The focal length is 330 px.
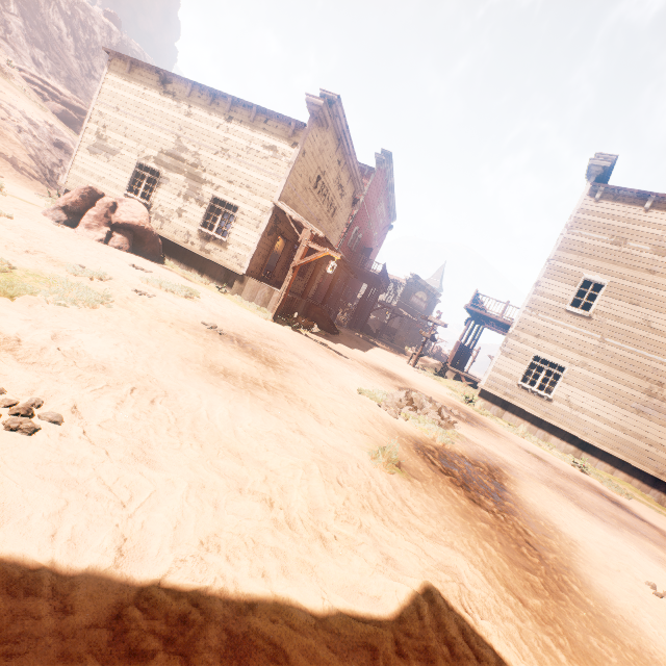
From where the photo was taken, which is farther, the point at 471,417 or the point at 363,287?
the point at 363,287

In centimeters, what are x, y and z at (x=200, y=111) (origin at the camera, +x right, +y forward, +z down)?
(-550, 1380, -916)

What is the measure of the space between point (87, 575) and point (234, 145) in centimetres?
1507

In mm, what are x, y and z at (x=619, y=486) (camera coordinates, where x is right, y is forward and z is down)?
(10419, 12102, 5578)

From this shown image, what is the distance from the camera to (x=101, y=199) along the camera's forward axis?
11.5 metres

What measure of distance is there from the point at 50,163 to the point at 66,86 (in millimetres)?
31044

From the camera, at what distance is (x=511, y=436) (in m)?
11.8

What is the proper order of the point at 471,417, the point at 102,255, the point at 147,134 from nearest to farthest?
the point at 102,255 < the point at 471,417 < the point at 147,134

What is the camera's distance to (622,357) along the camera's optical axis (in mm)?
13453

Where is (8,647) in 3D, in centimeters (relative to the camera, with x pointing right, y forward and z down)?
(-116, 119, 113)

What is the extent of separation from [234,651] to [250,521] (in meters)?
0.79

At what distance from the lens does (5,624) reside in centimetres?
125

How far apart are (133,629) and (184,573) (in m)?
0.34

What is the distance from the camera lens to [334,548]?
95.2 inches

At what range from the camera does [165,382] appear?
12.0 feet

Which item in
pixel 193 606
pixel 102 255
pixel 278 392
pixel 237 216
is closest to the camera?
pixel 193 606

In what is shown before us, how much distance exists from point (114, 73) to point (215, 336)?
15.8m

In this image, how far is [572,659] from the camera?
2467mm

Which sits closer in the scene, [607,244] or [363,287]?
[607,244]

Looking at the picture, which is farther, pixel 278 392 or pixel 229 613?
pixel 278 392

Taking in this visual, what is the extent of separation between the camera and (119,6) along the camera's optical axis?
70562 millimetres

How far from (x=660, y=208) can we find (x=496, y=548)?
1699 cm

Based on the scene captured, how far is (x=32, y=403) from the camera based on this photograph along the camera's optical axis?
2387 millimetres
